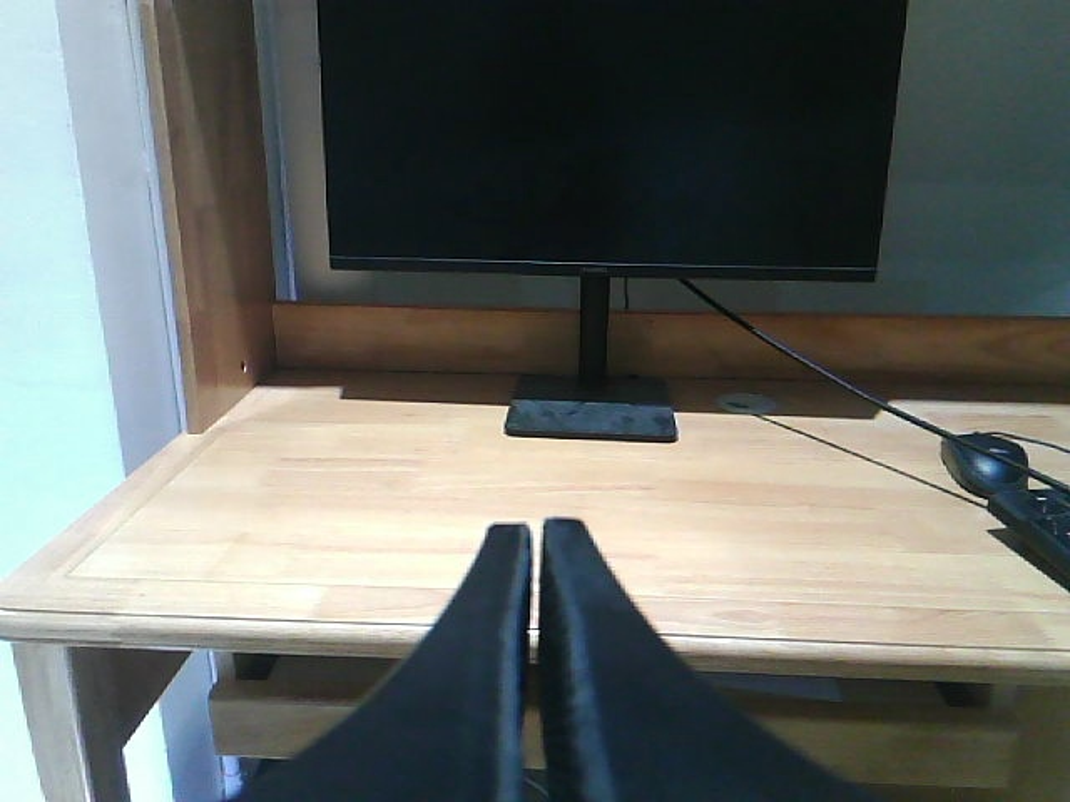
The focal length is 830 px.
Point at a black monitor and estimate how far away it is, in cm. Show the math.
Pixel: (611, 136)
Opposite edges: (328, 220), (881, 220)
Apparent size = 881 - 328 = 553 px
Physical size ~ 52.2 cm
Distance = focal length * physical size / apparent size = 830 * 52.2 / 553 = 78.3 cm
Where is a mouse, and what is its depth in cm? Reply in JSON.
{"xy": [983, 461], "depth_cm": 72.7}
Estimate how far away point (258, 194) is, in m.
0.894
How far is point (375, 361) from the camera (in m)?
0.980
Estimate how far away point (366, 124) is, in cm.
81.3
